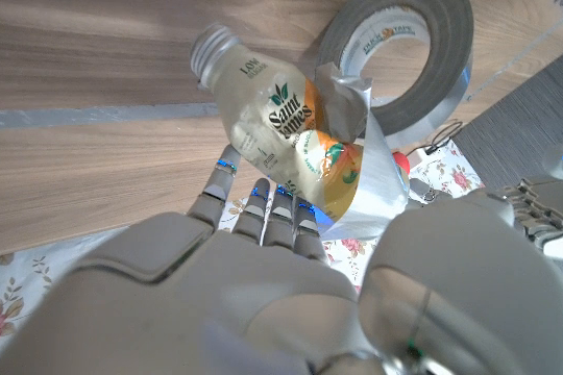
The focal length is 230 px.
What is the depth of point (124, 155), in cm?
26.5
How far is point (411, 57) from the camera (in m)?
0.33
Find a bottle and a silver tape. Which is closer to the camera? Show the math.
Bottle: pixel (266, 95), depth ≈ 12.6 cm
Silver tape: pixel (370, 22), depth ≈ 20.9 cm
Depths: 12.6 < 20.9
Answer: bottle
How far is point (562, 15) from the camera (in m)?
0.39
